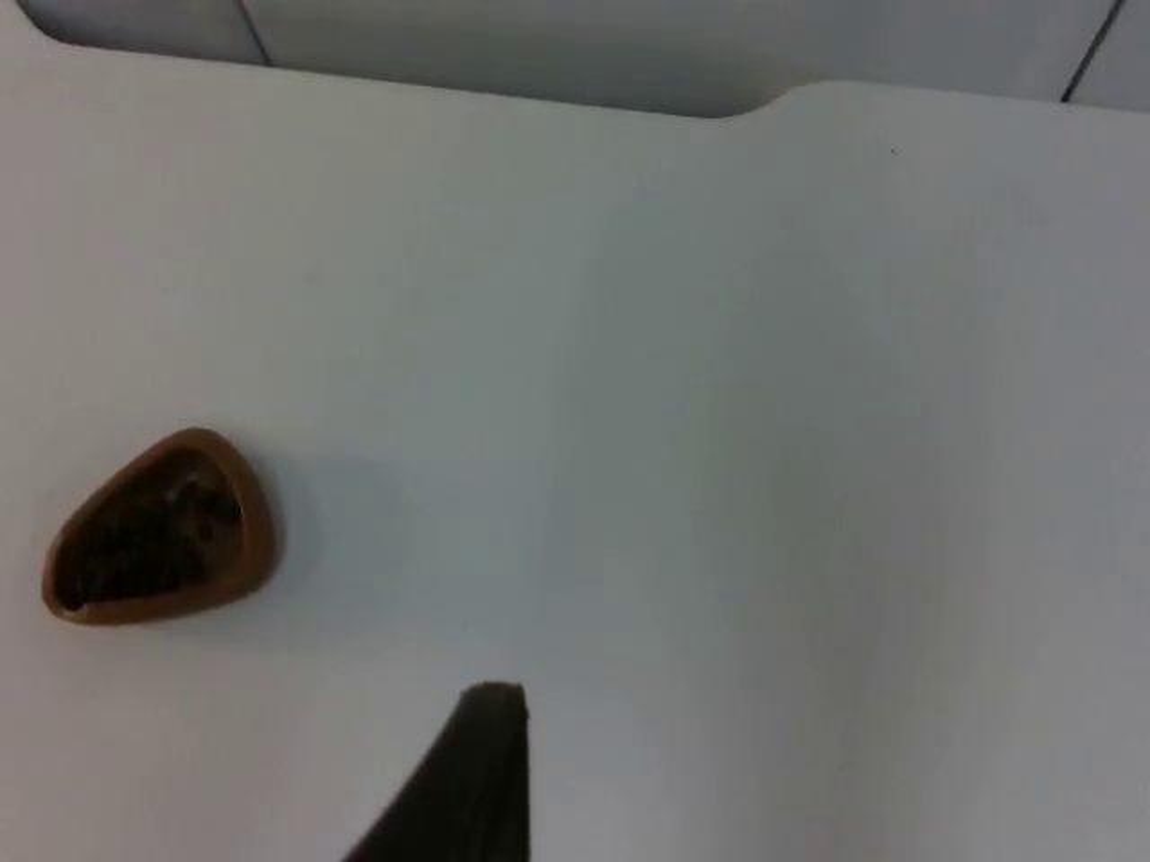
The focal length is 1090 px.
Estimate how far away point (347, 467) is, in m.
0.472
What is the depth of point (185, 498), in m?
0.466
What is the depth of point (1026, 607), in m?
0.432
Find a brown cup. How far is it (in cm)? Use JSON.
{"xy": [173, 539], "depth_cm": 45.8}
